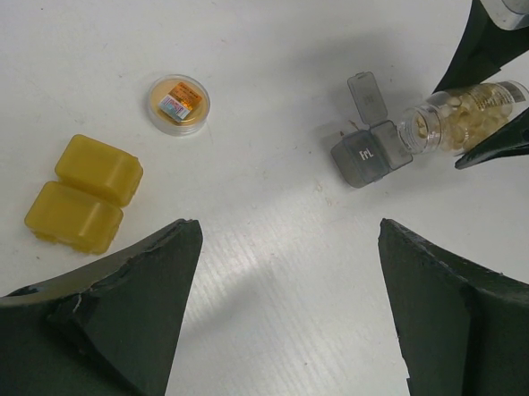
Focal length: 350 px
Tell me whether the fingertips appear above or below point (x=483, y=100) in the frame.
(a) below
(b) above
(a) below

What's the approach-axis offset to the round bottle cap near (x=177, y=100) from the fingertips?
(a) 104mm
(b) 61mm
(a) 104mm

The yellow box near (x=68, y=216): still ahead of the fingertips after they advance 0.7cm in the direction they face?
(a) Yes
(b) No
(a) Yes

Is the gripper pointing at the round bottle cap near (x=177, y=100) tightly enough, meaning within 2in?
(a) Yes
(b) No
(b) No

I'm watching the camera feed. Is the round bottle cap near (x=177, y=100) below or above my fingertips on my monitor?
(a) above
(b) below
(a) above

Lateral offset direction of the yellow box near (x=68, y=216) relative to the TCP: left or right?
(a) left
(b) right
(a) left

